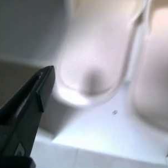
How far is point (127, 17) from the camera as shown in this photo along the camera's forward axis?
19.6cm

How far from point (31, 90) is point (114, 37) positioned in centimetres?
11.9

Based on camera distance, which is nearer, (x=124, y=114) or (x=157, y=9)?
(x=157, y=9)

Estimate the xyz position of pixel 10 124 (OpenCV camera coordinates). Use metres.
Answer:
(-0.030, 0.017, 0.081)

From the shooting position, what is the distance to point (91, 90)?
16.9 centimetres

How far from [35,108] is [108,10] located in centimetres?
14.9

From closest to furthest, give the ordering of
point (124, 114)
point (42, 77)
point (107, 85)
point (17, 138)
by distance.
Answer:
point (17, 138)
point (42, 77)
point (107, 85)
point (124, 114)

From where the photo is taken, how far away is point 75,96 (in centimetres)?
16.9

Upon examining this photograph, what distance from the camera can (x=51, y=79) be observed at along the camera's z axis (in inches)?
4.85

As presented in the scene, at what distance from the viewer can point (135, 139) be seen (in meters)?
0.353

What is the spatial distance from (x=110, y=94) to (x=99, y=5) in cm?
10.5

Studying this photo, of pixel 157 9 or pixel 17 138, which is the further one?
pixel 157 9

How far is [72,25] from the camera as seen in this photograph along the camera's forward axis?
0.204m

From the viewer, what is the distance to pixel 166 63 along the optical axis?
170 mm

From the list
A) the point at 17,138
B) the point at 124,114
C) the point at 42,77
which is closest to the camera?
the point at 17,138

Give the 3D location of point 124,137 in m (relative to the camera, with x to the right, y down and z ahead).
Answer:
(0.082, 0.109, 0.358)

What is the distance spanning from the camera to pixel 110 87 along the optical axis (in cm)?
16.9

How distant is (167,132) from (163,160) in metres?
0.230

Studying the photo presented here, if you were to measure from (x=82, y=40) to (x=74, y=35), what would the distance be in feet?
0.038

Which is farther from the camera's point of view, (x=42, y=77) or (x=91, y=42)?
(x=91, y=42)

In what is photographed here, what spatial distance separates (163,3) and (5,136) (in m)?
0.198

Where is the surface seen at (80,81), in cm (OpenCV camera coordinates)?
(-0.3, -0.3, 17.4)

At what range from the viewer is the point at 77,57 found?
187 millimetres
